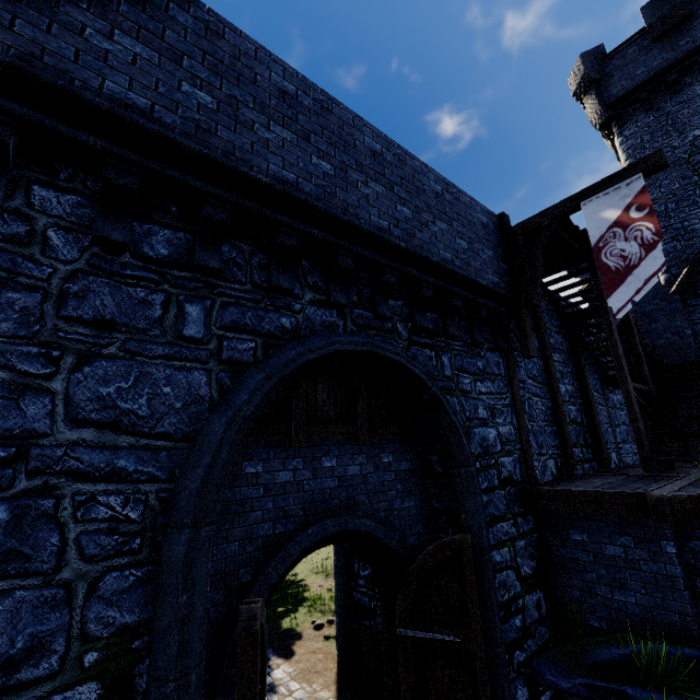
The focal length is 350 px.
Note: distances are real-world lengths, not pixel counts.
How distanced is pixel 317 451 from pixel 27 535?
3667 mm

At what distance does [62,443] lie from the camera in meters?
3.13

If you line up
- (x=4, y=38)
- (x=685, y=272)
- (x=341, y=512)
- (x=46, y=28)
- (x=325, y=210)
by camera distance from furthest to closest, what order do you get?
(x=685, y=272) → (x=341, y=512) → (x=325, y=210) → (x=46, y=28) → (x=4, y=38)

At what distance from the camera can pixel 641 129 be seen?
16.0 meters

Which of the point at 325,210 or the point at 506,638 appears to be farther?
the point at 506,638

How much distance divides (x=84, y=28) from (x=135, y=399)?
12.9 feet

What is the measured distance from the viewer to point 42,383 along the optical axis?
10.3 feet

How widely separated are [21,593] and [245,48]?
6812 millimetres

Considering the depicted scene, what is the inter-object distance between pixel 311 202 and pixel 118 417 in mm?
3650

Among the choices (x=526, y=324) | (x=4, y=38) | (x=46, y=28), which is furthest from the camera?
(x=526, y=324)

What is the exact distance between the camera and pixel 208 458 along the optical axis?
143 inches

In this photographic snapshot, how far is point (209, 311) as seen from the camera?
4.28 metres

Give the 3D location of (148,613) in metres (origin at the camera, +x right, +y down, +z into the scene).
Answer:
(-1.85, 2.42, 3.22)

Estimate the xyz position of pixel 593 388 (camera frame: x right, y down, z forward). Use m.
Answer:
(8.58, 1.37, 12.34)

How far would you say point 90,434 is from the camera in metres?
3.26

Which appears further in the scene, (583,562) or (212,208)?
(583,562)

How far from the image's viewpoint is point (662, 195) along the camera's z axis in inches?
593

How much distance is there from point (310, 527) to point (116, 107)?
18.8 feet

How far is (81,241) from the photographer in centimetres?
361

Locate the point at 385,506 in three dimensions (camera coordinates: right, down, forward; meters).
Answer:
(0.66, 2.90, 6.47)

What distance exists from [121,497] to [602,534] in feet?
27.1

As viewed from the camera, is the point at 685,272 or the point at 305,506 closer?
the point at 305,506

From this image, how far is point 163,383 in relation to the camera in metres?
3.76
